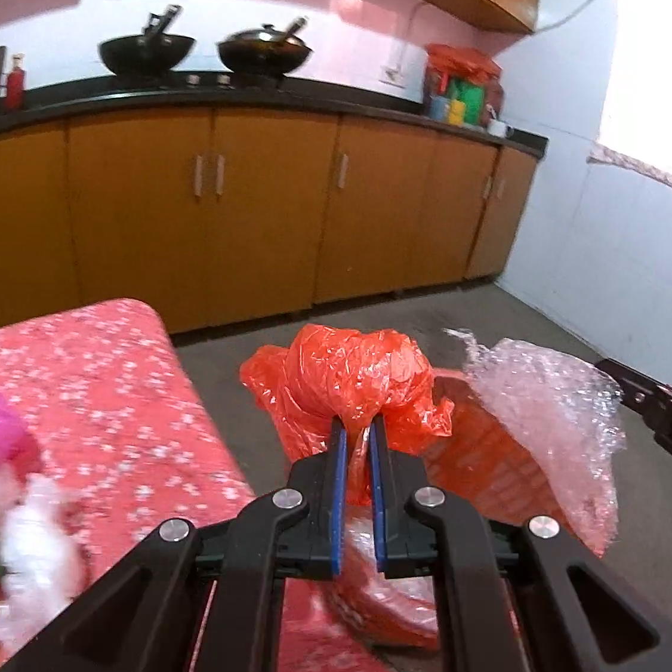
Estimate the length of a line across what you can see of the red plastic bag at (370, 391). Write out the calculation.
Actual size ≈ 6.2 cm
Edges: (282, 445), (426, 358)
Apparent size = √((426 − 282)² + (445 − 358)²) = 168 px
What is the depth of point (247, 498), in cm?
22.8
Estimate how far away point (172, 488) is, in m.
0.215
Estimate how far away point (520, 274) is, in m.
1.807
